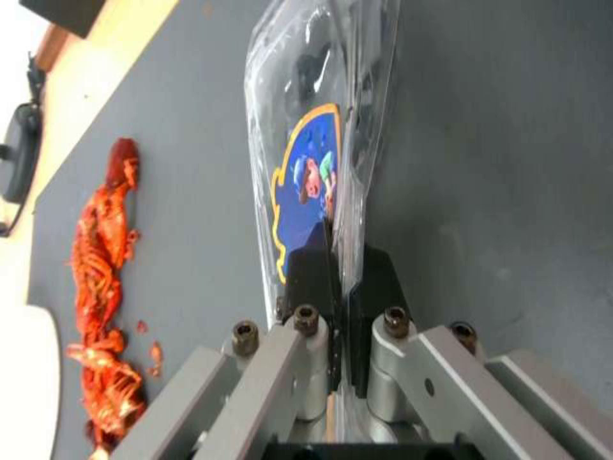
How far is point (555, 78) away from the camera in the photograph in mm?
129

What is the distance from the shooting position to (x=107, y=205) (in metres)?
0.316

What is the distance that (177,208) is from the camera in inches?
11.19

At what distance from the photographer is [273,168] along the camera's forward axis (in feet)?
0.578

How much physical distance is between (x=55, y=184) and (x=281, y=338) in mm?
587

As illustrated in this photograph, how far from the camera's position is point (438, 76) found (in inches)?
6.24

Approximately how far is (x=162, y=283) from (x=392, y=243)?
0.722 feet

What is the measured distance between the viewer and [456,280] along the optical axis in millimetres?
144

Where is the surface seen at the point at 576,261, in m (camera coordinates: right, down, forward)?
(0.105, 0.009, 0.119)

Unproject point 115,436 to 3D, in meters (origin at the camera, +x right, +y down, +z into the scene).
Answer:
(-0.173, 0.138, 0.272)

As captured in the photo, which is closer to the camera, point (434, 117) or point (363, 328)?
point (363, 328)

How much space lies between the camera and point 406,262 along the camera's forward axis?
158mm

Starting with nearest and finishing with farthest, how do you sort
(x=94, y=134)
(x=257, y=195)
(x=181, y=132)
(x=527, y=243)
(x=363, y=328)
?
(x=363, y=328), (x=527, y=243), (x=257, y=195), (x=181, y=132), (x=94, y=134)

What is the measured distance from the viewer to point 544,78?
0.131m

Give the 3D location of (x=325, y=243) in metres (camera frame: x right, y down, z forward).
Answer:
(0.007, 0.004, 0.126)

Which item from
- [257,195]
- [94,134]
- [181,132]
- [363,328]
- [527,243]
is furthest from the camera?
[94,134]

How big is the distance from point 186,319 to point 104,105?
11.85 inches

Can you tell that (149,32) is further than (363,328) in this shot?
Yes

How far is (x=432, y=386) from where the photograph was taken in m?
0.077

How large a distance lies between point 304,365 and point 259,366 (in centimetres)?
1.6

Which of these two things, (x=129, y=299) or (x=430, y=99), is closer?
(x=430, y=99)

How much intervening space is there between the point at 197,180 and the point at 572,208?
25.4cm

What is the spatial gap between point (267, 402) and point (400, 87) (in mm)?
149
